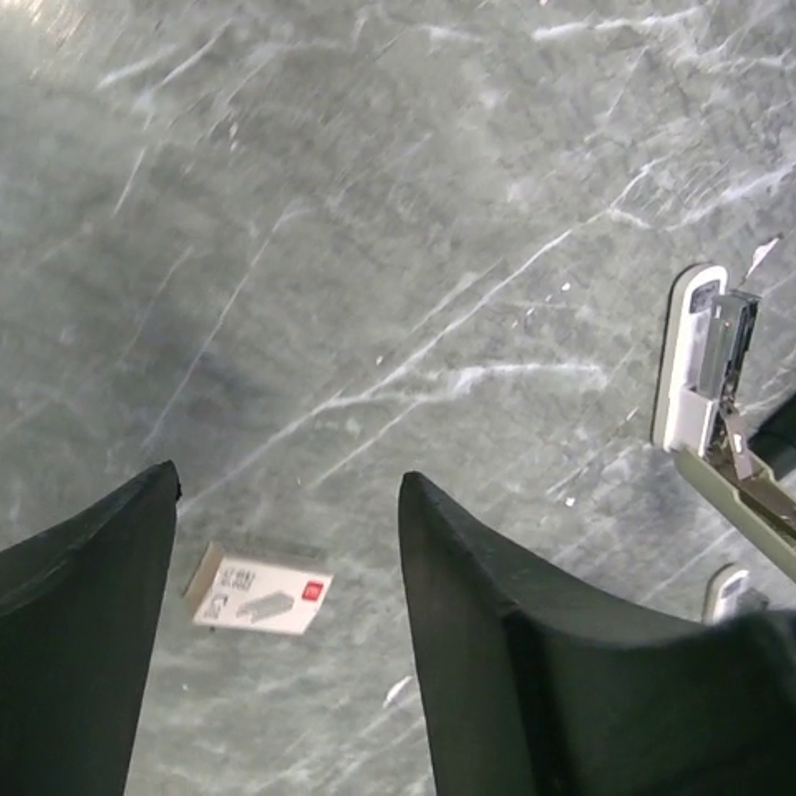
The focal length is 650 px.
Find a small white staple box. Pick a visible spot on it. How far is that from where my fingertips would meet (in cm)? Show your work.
Where the fingertips would meet: pixel (287, 479), depth ~ 14.9 cm
Small white staple box: pixel (272, 592), depth ~ 26.0 cm
Ahead = object depth - fingertip depth = 26.0 - 14.9 = 11.1 cm
Right of the fingertips ~ -1.0 cm
Down from the fingertips ~ 5.9 cm
Straight-line distance = sqrt(ahead**2 + right**2 + down**2) = sqrt(11.1**2 + (-1.0)**2 + 5.9**2) = 12.6 cm
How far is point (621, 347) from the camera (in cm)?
31.5
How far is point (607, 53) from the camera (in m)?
0.241
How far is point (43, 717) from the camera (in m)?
0.077
